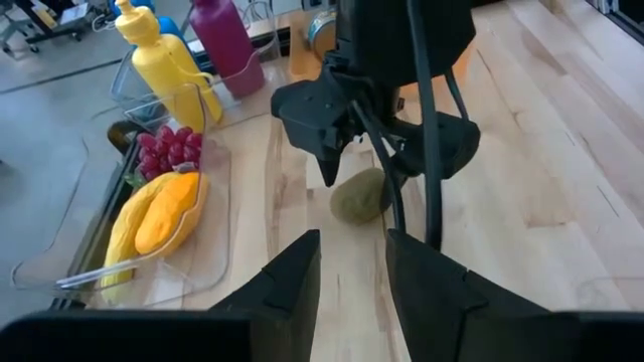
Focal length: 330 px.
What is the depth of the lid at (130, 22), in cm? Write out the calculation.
True size ≈ 4.8 cm
Edge pixels: (116, 22), (157, 22)
Size in pixels = 157 - 116 = 41 px
Distance from the camera = focal length × true size / size in pixels = 330 × 4.8 / 41 = 38.6 cm
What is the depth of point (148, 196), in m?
0.41
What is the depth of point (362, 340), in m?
0.29
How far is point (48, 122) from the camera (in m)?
2.67
